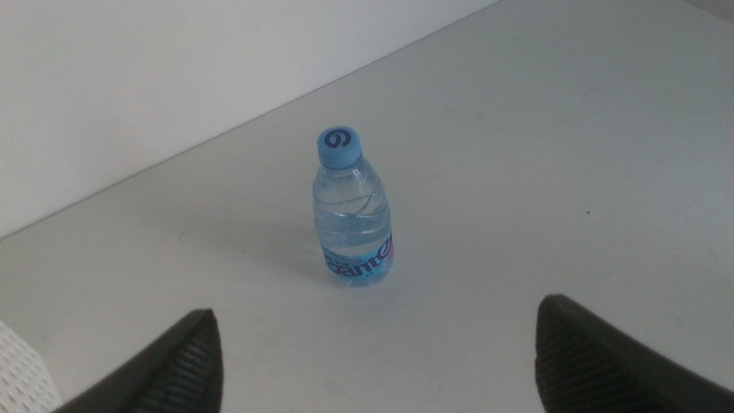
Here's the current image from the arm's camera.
**Question:** What depth would a depth sensor at the camera report for the point at (671, 61)?
**Answer:** 64.9cm

**Question:** Seen from the camera, which is farther off, the point at (282, 368) or the point at (165, 185)?
**Answer:** the point at (165, 185)

**Question:** What depth does the camera see the point at (383, 374) at?
**Answer:** 42.8cm

**Question:** Give the depth of the point at (166, 123) relative to the camera.
**Answer:** 58.9cm

**Question:** In this picture, how far from the camera is the point at (535, 72)?
**Answer:** 66.6cm

**Question:** How far into the scene is the point at (120, 117), counting from the camera?
**Answer:** 55.8cm

